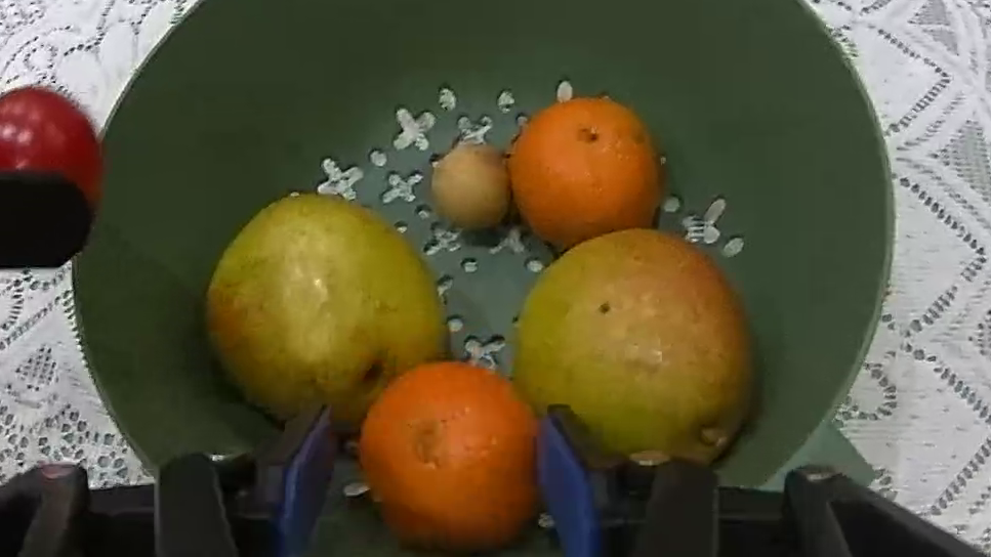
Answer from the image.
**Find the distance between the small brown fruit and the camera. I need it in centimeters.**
24

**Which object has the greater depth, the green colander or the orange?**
green colander

